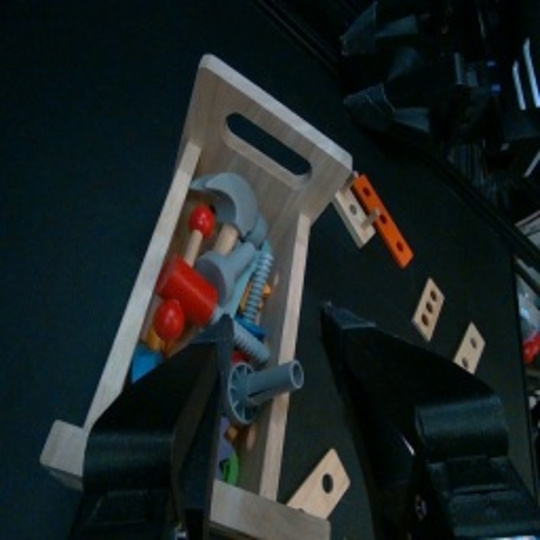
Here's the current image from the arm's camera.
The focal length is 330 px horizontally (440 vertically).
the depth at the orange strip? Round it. Roughly 0.47 m
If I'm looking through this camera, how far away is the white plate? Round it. Not in this picture
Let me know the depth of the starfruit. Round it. No starfruit in view
